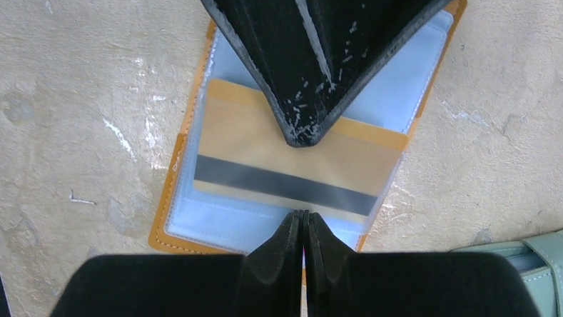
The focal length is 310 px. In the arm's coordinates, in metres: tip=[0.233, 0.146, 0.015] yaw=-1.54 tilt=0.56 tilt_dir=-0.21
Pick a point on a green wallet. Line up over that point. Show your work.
Green wallet: pixel (557, 259)
Spot straight below the gripper: (299, 215)
Gap right in the picture ≈ 0.130 m
Gap up in the picture ≈ -0.023 m
Picture right, in the arm's axes = (cos(yaw), sin(yaw)) = (cos(-1.54), sin(-1.54)) = (0.031, -1.000)
Picture up, in the arm's axes = (-sin(yaw), cos(yaw)) = (1.000, 0.031)
Move = gap right × picture right + gap up × picture up = 0.130 × (0.031, -1.000) + (-0.023) × (1.000, 0.031) = (-0.019, -0.131) m
Target = tip + move = (0.233, 0.146) + (-0.019, -0.131) = (0.214, 0.015) m
Distance to move = √((-0.019)² + (-0.131)²) = 0.132 m
Lined up already (within 0.02 m)? 0.132 ≥ 0.02, so no
